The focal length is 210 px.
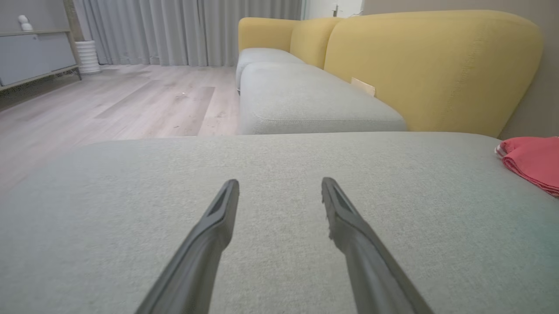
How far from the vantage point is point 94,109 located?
1523 millimetres

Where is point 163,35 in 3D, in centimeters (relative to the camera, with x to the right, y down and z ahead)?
(-171.3, -192.2, 306.9)

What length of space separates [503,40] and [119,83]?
2870 mm

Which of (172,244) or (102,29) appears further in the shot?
(102,29)

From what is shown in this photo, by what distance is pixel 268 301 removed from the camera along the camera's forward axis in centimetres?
17.3

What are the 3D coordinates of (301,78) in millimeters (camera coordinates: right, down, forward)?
(102, -405, 983)

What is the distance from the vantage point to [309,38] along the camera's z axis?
1.813 meters

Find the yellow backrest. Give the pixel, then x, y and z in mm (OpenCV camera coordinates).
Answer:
(428, 65), at (491, -332, 686)

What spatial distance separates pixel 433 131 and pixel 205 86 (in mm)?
2166

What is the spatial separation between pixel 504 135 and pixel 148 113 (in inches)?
76.35

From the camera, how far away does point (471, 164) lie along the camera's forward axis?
0.375 m

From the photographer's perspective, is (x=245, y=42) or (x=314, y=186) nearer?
(x=314, y=186)

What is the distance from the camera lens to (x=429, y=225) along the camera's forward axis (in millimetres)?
243

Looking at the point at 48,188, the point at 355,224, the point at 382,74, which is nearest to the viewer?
the point at 355,224

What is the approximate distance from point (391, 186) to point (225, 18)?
12.133ft

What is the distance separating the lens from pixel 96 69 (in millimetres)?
2513

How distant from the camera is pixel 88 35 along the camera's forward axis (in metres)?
2.854

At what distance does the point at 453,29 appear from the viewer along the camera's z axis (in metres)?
0.611
